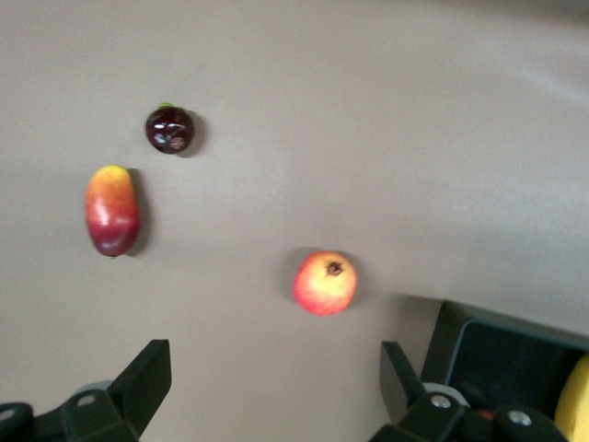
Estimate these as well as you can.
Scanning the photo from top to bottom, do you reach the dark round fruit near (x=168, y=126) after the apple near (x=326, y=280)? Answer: no
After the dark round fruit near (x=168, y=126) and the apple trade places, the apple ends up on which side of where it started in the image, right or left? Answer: left
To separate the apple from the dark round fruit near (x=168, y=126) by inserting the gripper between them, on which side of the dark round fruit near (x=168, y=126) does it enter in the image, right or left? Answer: right
